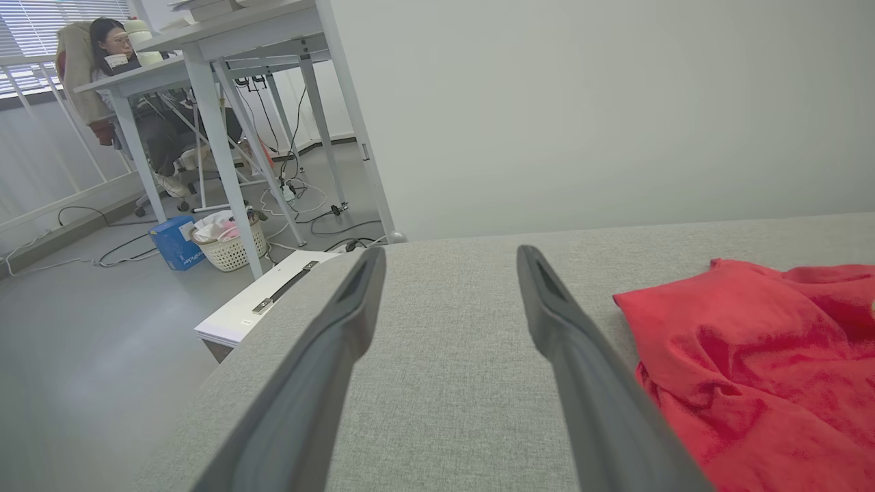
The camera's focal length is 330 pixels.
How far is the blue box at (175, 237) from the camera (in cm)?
133.9
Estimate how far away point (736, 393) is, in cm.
17.0
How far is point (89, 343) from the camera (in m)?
1.099
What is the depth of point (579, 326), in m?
0.073
